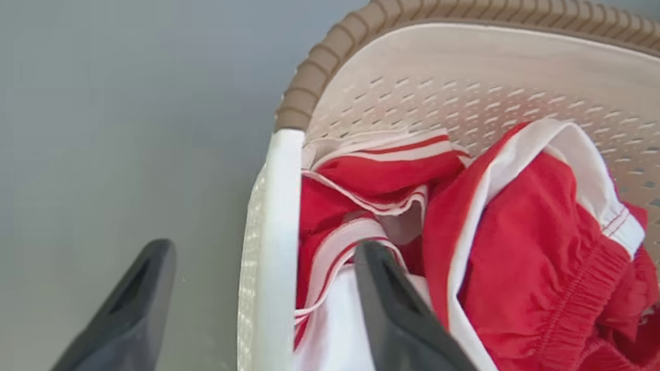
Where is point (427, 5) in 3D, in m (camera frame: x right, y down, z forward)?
(0.030, -0.057, 0.156)

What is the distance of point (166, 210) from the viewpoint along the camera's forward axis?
10.54 inches

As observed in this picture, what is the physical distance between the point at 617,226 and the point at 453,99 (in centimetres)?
9.6

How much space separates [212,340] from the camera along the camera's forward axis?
255 millimetres

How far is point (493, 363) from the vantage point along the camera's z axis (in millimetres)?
222

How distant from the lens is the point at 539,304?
0.21 metres

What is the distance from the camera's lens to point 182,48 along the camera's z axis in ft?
0.93

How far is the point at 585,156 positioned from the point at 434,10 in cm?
11.4

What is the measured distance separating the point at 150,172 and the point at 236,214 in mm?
60

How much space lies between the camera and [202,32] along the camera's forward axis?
0.29 meters

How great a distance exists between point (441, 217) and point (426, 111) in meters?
0.05

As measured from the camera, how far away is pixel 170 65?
280 mm

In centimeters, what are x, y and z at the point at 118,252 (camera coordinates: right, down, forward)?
(-12.7, 4.0, 25.3)

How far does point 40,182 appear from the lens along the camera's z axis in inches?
9.62

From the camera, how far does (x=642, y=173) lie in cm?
28.6

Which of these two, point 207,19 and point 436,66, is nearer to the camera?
point 436,66

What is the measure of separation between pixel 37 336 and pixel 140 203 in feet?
0.32

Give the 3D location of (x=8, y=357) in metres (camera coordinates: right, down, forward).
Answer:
(-0.179, 0.096, 0.218)

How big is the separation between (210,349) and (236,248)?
2.48 inches
